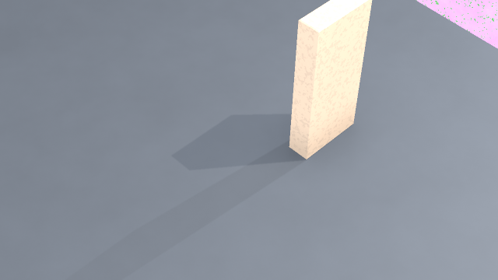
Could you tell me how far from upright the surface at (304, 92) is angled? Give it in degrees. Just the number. 0
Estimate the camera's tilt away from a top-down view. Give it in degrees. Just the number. 44
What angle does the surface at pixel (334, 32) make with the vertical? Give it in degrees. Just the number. 0
